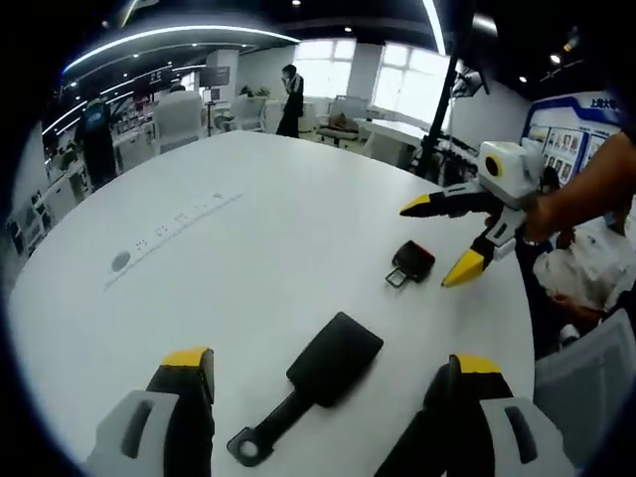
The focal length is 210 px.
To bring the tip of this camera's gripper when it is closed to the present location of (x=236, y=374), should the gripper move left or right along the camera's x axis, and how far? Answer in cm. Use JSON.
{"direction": "left", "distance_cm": 8.6}

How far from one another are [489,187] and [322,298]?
0.249 m

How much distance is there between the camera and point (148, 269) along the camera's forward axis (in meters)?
0.214

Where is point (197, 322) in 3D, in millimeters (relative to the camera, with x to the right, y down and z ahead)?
(-136, 69, 182)

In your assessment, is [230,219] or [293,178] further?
[293,178]

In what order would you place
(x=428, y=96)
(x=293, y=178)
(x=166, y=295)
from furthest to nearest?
1. (x=428, y=96)
2. (x=293, y=178)
3. (x=166, y=295)

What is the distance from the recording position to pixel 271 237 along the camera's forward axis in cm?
29.2

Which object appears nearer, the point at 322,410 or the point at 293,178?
the point at 322,410

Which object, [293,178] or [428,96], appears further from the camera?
[428,96]

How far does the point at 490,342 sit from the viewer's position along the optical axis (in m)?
0.201

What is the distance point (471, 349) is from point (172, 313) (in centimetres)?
35.2

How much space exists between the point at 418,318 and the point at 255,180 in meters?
0.407

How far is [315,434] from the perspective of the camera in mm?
126

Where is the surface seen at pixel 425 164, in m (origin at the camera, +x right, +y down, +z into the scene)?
(0.439, -0.409, 0.801)

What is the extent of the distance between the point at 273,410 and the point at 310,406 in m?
0.031

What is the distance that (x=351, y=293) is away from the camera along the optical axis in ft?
0.787

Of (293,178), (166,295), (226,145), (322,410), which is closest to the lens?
(322,410)

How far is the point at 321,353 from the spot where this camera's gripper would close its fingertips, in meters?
0.047

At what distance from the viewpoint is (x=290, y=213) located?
34.2 centimetres

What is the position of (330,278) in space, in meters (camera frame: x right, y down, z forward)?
(0.004, 0.027, 0.252)

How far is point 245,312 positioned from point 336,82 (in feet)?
16.410

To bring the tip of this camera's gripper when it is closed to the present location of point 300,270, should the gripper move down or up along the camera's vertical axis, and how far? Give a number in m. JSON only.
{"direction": "up", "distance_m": 0.041}

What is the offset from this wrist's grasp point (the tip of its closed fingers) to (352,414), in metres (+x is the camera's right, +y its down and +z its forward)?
(0.018, 0.078, 0.027)

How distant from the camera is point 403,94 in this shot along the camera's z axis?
3.029 metres

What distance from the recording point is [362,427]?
0.134m

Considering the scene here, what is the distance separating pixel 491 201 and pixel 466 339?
17.7cm

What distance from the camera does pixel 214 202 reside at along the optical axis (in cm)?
34.3
